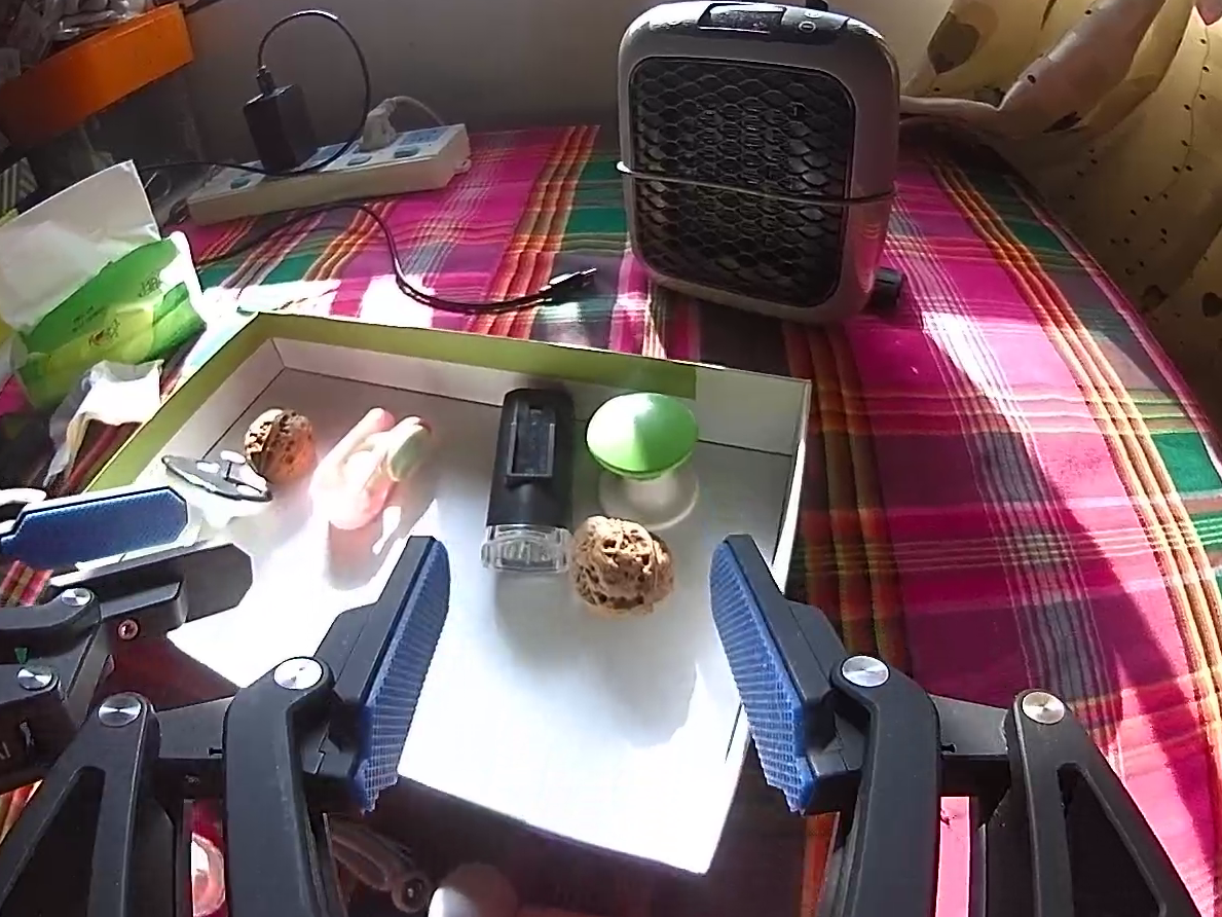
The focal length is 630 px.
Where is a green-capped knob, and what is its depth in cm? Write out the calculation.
Pixel: (638, 436)
Edge pixels: (586, 436), (697, 436)
Apparent size = 697 - 586 = 111 px
True size ≈ 3.3 cm
Depth = focal length × true size / apparent size = 630 × 3.3 / 111 = 18.7 cm
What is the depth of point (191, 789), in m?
0.061
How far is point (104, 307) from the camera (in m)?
0.300
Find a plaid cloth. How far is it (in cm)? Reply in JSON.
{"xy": [1021, 506], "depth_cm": 18.1}
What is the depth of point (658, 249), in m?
0.272
